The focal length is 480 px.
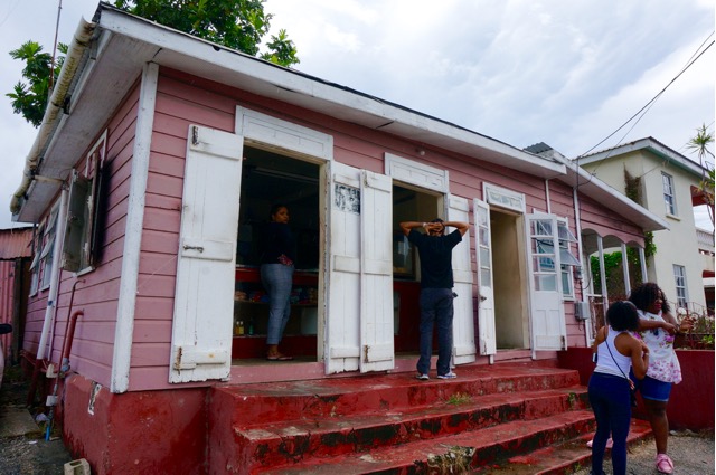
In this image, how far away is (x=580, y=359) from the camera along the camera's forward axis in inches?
264

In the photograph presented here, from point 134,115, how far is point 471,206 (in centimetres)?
417

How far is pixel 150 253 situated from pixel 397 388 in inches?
92.9

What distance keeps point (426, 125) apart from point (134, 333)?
3750mm

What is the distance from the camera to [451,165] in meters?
6.25

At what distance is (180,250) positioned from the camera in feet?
12.5

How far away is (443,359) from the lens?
4.93 metres

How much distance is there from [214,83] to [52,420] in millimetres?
3922

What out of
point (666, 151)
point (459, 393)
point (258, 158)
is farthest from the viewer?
point (666, 151)

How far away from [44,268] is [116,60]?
574 centimetres

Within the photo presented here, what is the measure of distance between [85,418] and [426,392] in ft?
9.67

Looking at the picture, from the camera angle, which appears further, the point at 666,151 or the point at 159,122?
the point at 666,151

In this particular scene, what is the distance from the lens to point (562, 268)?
7551 mm

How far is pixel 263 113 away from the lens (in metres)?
4.55

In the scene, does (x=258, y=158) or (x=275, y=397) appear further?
(x=258, y=158)

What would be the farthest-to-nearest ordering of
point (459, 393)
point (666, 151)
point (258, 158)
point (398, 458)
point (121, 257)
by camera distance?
point (666, 151) > point (258, 158) > point (459, 393) > point (121, 257) > point (398, 458)

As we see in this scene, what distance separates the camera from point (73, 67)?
159 inches

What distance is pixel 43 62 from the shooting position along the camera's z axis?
388 inches

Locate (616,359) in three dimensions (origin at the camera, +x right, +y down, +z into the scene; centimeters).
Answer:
(188, 89, 346)

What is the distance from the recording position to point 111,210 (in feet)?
14.3

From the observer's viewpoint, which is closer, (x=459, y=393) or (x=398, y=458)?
(x=398, y=458)

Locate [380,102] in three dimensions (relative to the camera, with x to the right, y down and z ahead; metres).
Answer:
(0.25, -1.46, 5.13)

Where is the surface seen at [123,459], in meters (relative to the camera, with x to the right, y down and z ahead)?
(-1.67, 1.58, 3.38)
